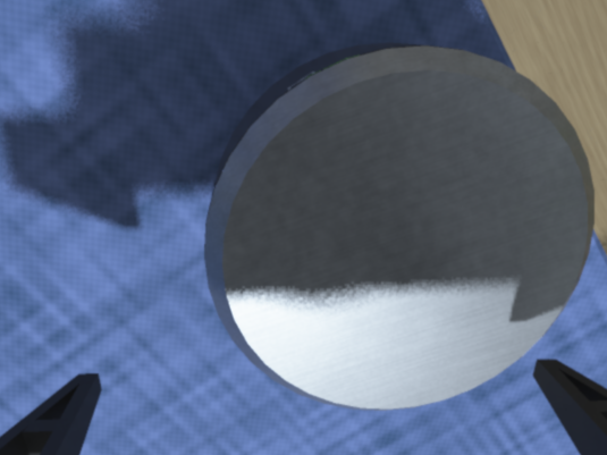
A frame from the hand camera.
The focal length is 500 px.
Q: Where along the depth axis is the can at (396, 225), counting from the camera? Answer in a sentence.
A: The depth is 10.3 centimetres.
Q: Of the two, the spot at pixel (174, 322) and the spot at pixel (605, 9), which is closest to the camera? Answer in a sentence.
A: The spot at pixel (174, 322) sits closer.
Q: Could you estimate how far the spot at pixel (409, 372) is from the camera? Tell me briefly.
A: 11.7 centimetres from the camera.
Q: What distance is the spot at pixel (478, 152) from the camera at? Answer in a sentence.
A: It's roughly 9.9 centimetres from the lens.
